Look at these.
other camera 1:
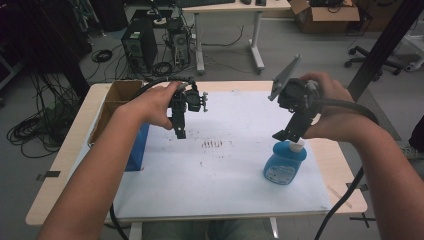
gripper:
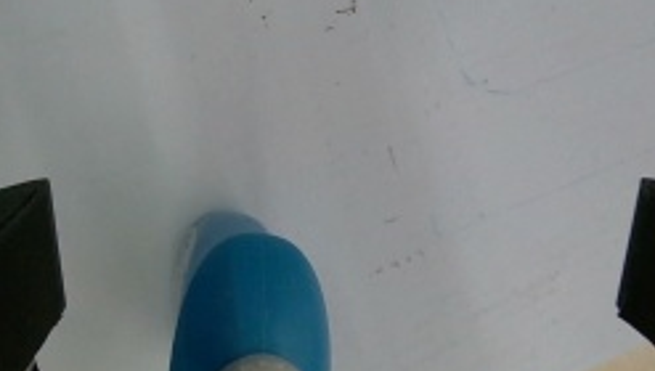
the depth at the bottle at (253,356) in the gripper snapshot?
16 centimetres
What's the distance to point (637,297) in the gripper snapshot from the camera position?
10 centimetres
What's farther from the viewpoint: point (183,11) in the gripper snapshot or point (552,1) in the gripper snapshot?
point (552,1) in the gripper snapshot
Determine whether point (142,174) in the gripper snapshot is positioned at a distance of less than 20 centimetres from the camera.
no
